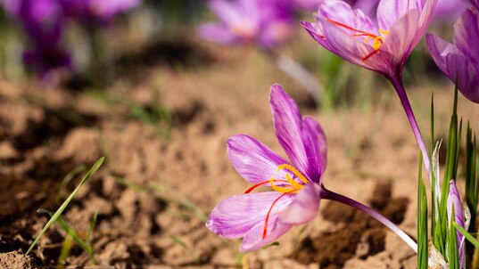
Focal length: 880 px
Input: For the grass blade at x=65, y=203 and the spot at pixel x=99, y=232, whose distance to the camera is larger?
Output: spot at pixel x=99, y=232
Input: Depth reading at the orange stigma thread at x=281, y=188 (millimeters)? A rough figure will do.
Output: 260
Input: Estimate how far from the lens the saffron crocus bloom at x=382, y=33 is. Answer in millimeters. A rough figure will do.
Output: 272
